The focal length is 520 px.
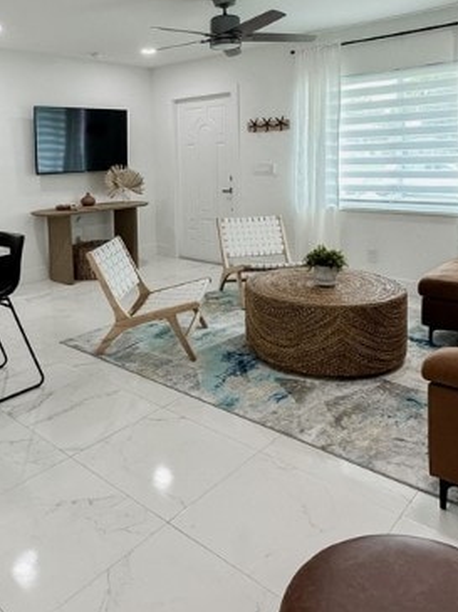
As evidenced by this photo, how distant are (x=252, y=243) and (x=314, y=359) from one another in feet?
6.10

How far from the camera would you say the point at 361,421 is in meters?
2.95

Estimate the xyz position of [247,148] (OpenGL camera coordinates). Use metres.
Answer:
(0.20, 1.89, -5.98)

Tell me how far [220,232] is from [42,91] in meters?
2.61

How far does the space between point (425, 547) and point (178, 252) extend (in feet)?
19.0

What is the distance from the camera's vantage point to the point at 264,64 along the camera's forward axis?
5547 millimetres

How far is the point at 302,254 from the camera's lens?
5.71 meters

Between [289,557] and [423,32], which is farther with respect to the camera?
[423,32]

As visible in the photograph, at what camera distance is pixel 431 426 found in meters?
2.25

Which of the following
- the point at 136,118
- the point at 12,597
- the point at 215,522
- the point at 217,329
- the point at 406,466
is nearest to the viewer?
the point at 12,597

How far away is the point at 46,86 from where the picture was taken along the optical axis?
17.1 feet

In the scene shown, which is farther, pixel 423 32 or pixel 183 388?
pixel 423 32

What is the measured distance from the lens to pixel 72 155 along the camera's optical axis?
220 inches

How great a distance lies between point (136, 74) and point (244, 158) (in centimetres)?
185

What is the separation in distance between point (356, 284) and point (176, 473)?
1875mm

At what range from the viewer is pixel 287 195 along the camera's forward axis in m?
5.84

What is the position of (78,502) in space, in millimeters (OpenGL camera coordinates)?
(-629, -763, -2235)

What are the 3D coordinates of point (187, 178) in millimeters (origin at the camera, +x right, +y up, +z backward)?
(-561, 1696, -6604)

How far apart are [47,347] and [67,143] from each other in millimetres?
2788

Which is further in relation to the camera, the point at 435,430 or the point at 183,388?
the point at 183,388

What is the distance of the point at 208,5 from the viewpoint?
12.2 feet

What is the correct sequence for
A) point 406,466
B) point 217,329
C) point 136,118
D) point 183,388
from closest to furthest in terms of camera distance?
point 406,466 < point 183,388 < point 217,329 < point 136,118

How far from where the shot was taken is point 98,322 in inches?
170
